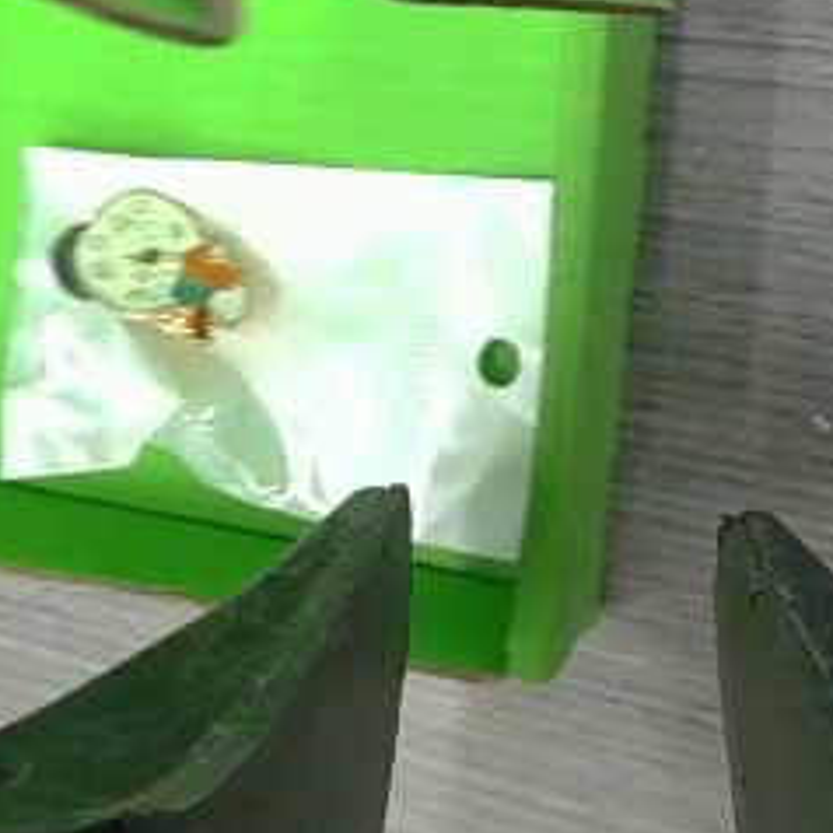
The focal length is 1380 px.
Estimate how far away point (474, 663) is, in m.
0.152
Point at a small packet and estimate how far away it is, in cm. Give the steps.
Position in the image: (323, 334)
Edges: (261, 504), (293, 166)
Apparent span = √((293 - 261)² + (504 - 166)²) = 340 px
True span ≈ 4.3 cm
Distance = focal length · true span / apparent span = 1380 · 4.3 / 340 = 17.5 cm
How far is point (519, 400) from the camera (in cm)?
16.2
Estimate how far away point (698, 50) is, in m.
0.158
